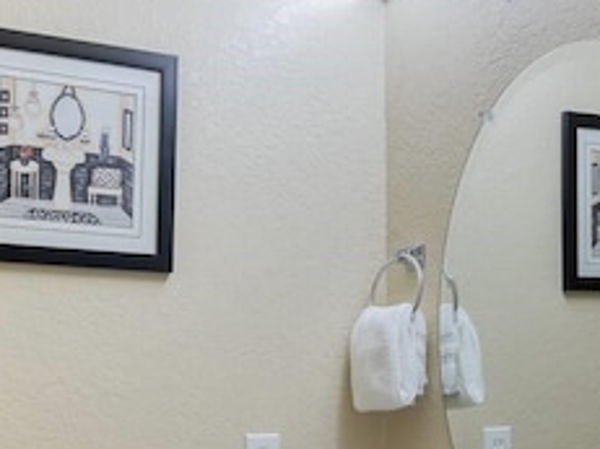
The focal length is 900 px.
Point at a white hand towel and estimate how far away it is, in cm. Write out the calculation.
Pixel: (388, 356)
Edges: (380, 408), (396, 304)
Apparent size = sqrt((396 - 380)**2 + (408 - 304)**2) = 105 px
Actual size ~ 17.8 cm
Depth = focal length * actual size / apparent size = 900 * 17.8 / 105 = 152.6 cm
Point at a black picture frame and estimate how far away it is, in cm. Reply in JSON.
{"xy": [61, 151], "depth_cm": 143.7}
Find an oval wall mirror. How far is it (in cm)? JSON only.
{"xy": [585, 317], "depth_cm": 126.8}
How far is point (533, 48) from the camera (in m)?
1.334
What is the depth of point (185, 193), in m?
1.521
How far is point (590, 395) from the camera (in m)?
1.259
